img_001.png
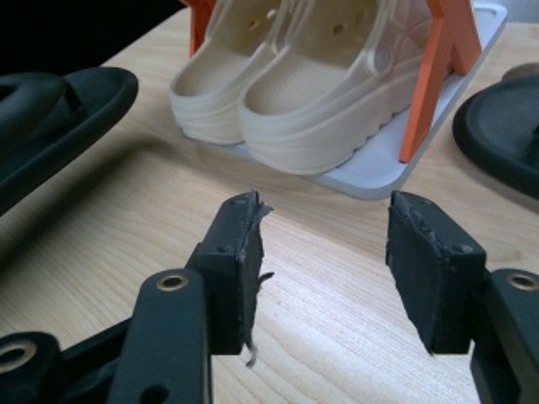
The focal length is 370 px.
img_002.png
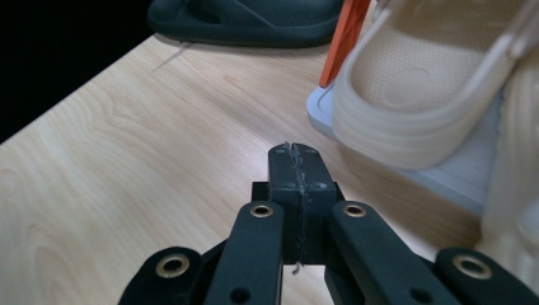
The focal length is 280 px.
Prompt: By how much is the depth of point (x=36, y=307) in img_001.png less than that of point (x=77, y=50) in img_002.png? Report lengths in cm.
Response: 11.6 cm

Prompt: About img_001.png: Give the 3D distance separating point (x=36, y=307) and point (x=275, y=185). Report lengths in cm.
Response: 20.1 cm

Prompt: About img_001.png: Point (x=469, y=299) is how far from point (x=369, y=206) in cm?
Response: 18.0 cm

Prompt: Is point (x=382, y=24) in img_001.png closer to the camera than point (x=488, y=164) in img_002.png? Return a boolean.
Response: false

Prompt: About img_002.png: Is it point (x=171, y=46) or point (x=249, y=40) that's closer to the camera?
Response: point (x=249, y=40)

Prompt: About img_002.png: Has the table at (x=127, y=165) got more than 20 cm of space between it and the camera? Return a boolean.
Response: true

